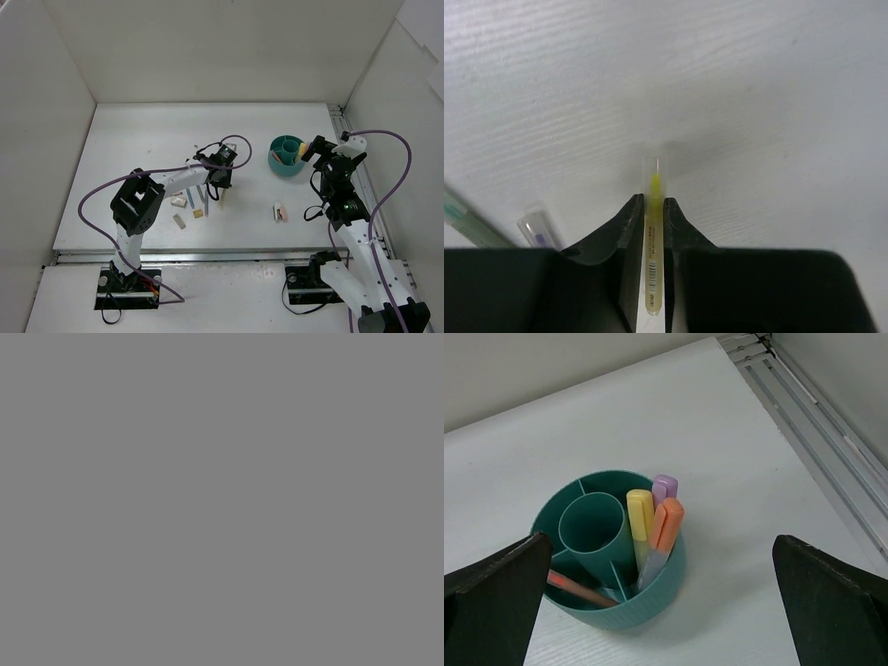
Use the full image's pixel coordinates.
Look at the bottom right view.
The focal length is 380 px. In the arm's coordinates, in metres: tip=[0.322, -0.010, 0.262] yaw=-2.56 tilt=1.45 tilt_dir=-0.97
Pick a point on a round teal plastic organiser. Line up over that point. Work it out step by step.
Round teal plastic organiser: at (634, 611)
Going straight down, the gripper lands at: (713, 660)
Error right in the image ≈ -0.062 m
Error up in the image ≈ 0.031 m
Image right, in the arm's axes = (cos(yaw), sin(yaw)) = (cos(-2.56), sin(-2.56)) = (-0.836, -0.549)
Image up, in the arm's axes = (-sin(yaw), cos(yaw)) = (0.549, -0.836)
Move = error right × image right + error up × image up = -0.062 × (-0.836, -0.549) + 0.031 × (0.549, -0.836) = (0.069, 0.008) m
Goal = tip + move = (0.322, -0.010) + (0.069, 0.008) = (0.391, -0.002) m
Distance to move = √(0.069² + 0.008²) = 0.069 m
Lined up to begin with (within 0.02 m)? 0.069 ≥ 0.02, so no
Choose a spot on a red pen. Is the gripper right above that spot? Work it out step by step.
Red pen: at (578, 588)
Going straight down, the gripper lands at: (713, 660)
Error right in the image ≈ -0.114 m
Error up in the image ≈ 0.053 m
Image right, in the arm's axes = (cos(yaw), sin(yaw)) = (cos(-2.56), sin(-2.56)) = (-0.836, -0.549)
Image up, in the arm's axes = (-sin(yaw), cos(yaw)) = (0.549, -0.836)
Move = error right × image right + error up × image up = -0.114 × (-0.836, -0.549) + 0.053 × (0.549, -0.836) = (0.124, 0.018) m
Goal = tip + move = (0.322, -0.010) + (0.124, 0.018) = (0.446, 0.008) m
Distance to move = √(0.124² + 0.018²) = 0.125 m
Lined up (within 0.02 m)? 0.125 ≥ 0.02, so no
